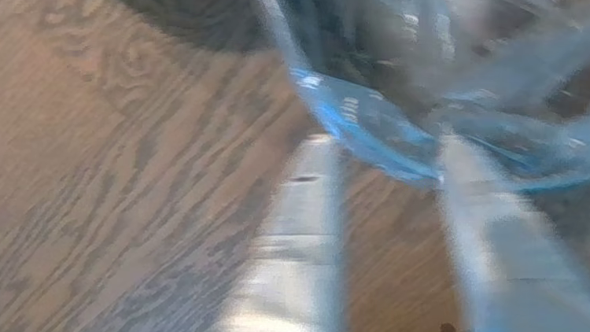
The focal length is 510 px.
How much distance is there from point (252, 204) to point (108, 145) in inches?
5.94

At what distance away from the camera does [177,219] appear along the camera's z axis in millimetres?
546

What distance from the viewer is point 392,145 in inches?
6.96

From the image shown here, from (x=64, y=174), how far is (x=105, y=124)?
0.073 meters

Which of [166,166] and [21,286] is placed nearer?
[166,166]

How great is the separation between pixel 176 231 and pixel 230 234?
0.183 ft

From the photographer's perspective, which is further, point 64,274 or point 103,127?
point 64,274

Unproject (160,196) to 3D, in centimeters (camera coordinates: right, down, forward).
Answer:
(-13.7, 3.1, 53.7)

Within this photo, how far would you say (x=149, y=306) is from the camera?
58.9cm

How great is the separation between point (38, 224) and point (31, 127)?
106 millimetres

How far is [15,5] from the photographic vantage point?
1.565 feet

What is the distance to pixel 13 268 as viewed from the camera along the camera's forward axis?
1.901 feet

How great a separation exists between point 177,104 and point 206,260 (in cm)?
17.3

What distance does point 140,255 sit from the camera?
564 mm

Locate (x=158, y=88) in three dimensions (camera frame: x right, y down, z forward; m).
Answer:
(-0.127, -0.072, 0.495)

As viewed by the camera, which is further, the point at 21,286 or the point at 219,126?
the point at 21,286

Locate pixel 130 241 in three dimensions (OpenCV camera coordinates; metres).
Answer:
(-0.174, 0.080, 0.559)

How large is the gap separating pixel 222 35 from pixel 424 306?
367 mm

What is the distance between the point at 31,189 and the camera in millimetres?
543

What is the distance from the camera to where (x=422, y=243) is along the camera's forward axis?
548 mm

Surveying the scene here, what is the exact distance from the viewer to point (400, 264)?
1.829 feet
